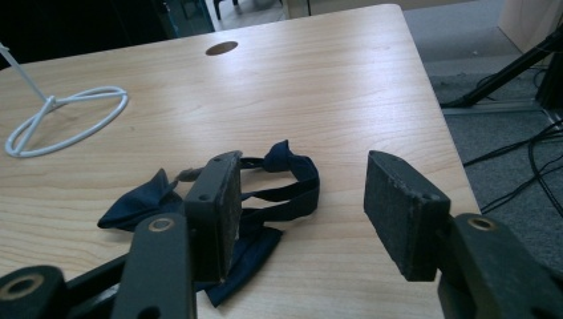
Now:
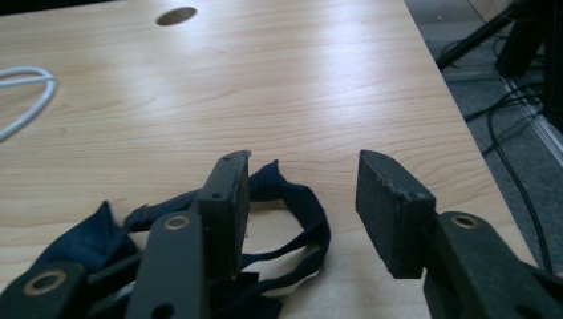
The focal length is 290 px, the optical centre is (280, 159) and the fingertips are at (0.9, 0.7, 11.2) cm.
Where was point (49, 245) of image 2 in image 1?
[117, 199]
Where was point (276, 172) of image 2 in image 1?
[286, 148]
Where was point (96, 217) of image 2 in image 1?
[154, 179]
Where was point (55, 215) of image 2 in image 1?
[125, 182]
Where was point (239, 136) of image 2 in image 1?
[263, 130]
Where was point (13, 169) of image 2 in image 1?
[97, 153]
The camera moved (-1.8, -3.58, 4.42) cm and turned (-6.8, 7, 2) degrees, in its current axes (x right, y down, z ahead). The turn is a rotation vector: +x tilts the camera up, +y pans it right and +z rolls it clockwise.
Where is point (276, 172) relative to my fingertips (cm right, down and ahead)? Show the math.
In image 1: (286, 148)
Lens distortion: small
Without the rotation = (286, 148) rotated by (6.8, -7, -2) degrees = (249, 113)
Shift in y = 113 - 172 = -59 px
Pixels from centre = 113 - 159 = -46 px
Depth = (focal length * move down - pixels from centre * move ahead) / shift = (290 * (-3.58) - (-46) * 4.42) / (-59) = (-1038.2 - (-203.32)) / (-59) = -834.88 / (-59) = 14.2 cm
Right of the camera = (x - centre x) * depth / focal length = (276 - 280) * 14.2 / 290 = -0.2 cm
Down from the camera = (y - centre y) * depth / focal length = (172 - 159) * 14.2 / 290 = 0.6 cm
Offset = (right, down, depth) - fingertips = (-0.2, 0.6, 14.2) - (0.9, 0.7, 11.2) = (-1.1, -0.1, 3.0) cm
Between the fingers? no
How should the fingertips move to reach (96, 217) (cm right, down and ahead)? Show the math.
In image 1: (154, 179)
Lens distortion: small
Without the rotation = (154, 179) rotated by (6.8, -7, -2) degrees = (110, 150)
Shift in y = 150 - 217 = -67 px
Pixels from centre = 150 - 159 = -9 px
Depth = (focal length * move down - pixels from centre * move ahead) / shift = (290 * (-3.58) - (-9) * 4.42) / (-67) = (-1038.2 - (-39.78)) / (-67) = -998.42 / (-67) = 14.9 cm
Right of the camera = (x - centre x) * depth / focal length = (96 - 280) * 14.9 / 290 = -9.5 cm
Down from the camera = (y - centre y) * depth / focal length = (217 - 159) * 14.9 / 290 = 3.0 cm
Offset = (right, down, depth) - fingertips = (-9.5, 3.0, 14.9) - (0.9, 0.7, 11.2) = (-10.4, 2.3, 3.7) cm
Between the fingers? no
